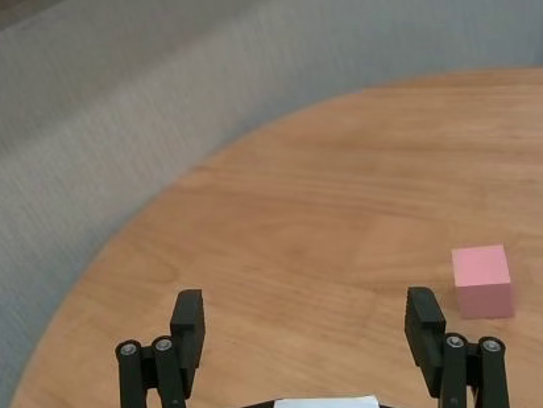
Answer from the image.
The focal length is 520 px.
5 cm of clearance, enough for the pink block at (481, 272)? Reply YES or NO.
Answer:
YES
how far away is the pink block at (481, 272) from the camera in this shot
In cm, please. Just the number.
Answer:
30
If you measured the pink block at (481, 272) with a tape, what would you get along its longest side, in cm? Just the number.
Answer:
4
